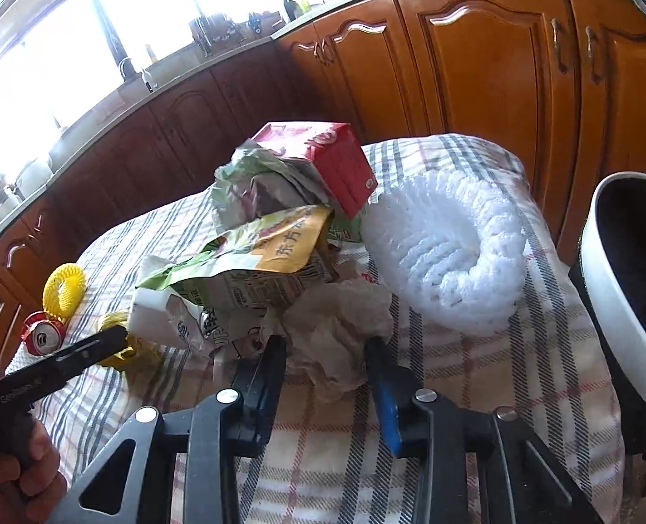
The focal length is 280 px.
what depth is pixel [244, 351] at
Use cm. About 13 cm.
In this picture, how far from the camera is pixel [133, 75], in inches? About 46 in.
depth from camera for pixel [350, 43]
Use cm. About 74 cm.
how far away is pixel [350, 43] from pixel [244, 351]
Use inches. About 40 in.
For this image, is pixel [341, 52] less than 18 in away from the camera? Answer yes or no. No.
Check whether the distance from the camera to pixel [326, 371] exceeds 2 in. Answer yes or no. Yes.
